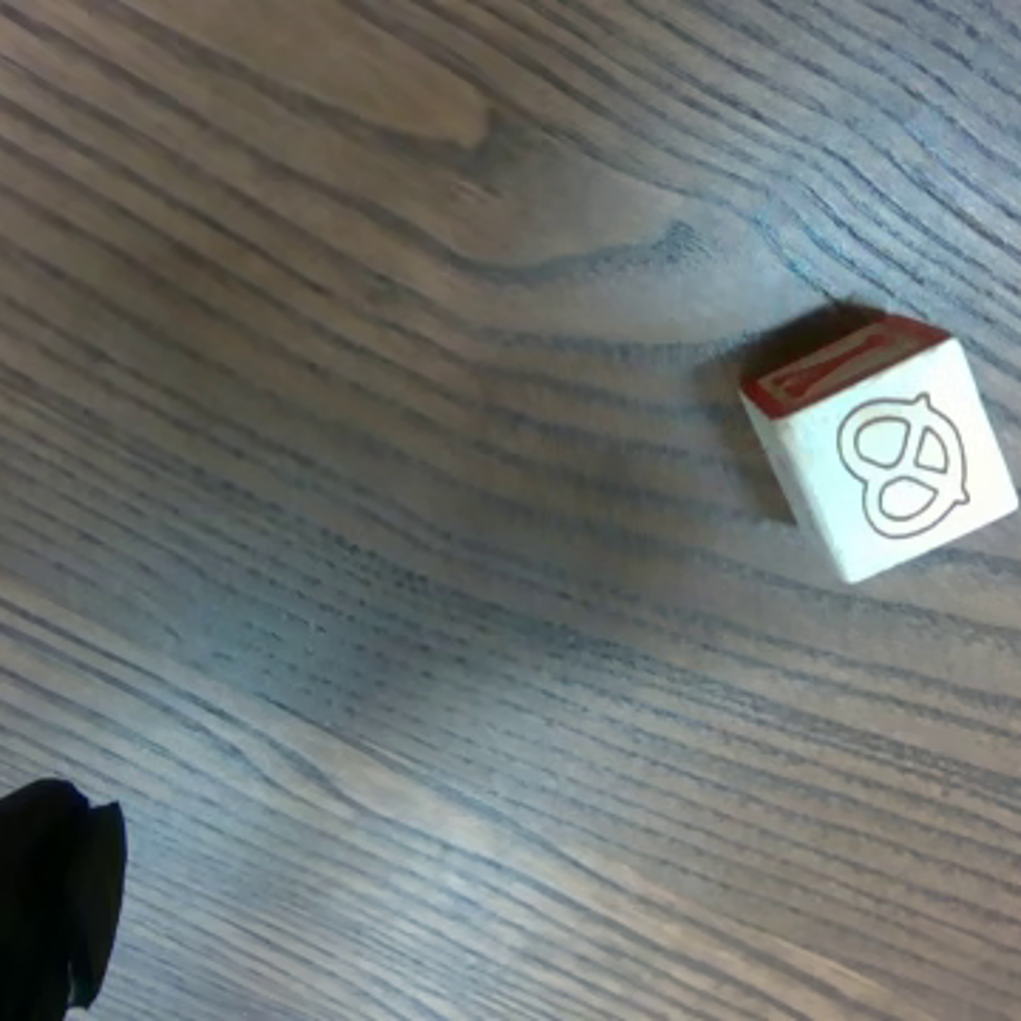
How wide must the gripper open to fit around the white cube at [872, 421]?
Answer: 3.1 cm
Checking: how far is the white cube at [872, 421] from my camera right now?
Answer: 13.8 cm
